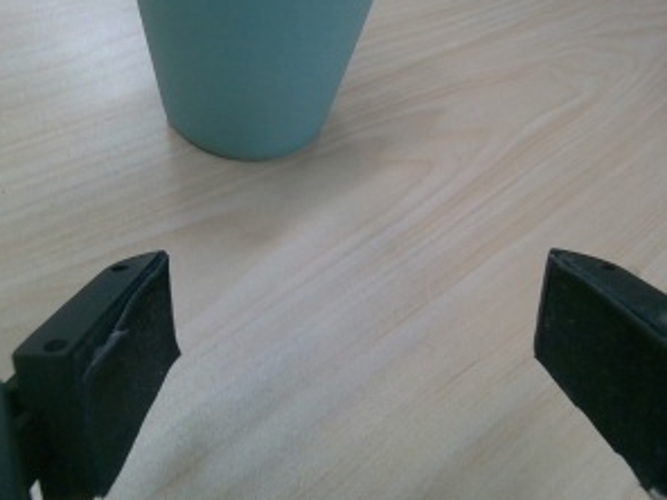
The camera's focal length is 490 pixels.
the point at 269,438 depth from viewpoint: 0.141 m.
depth to the point at 350,465: 0.143 m.
the point at 508,190 depth estimate: 0.216 m.
distance between the point at 269,438 and the point at 332,365: 0.030 m.
